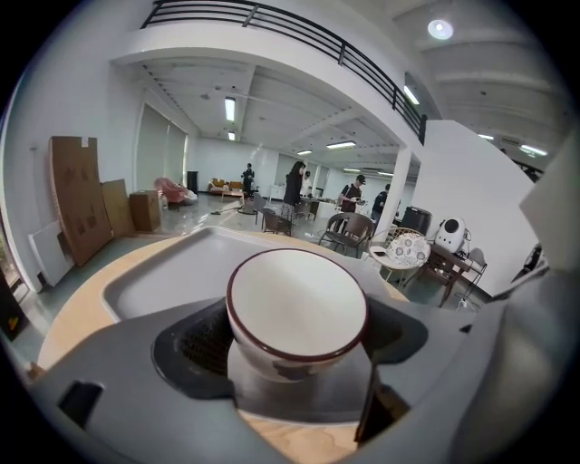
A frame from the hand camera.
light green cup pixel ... Not in frame
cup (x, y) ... column 295, row 313
